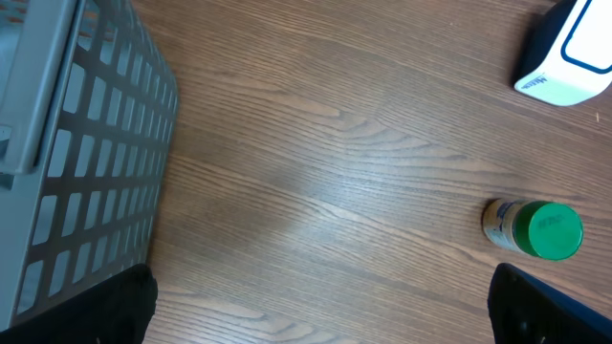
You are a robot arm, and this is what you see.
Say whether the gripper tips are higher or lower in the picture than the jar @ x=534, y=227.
lower

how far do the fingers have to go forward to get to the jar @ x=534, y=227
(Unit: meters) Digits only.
0.210

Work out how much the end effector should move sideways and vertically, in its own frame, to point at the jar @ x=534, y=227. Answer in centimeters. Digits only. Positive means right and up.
[+25.2, -13.3]

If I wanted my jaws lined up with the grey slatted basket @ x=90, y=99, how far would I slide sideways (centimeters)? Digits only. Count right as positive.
-12.2

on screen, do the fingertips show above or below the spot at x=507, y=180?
below

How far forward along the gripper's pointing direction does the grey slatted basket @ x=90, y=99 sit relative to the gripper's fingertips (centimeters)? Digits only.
10.3

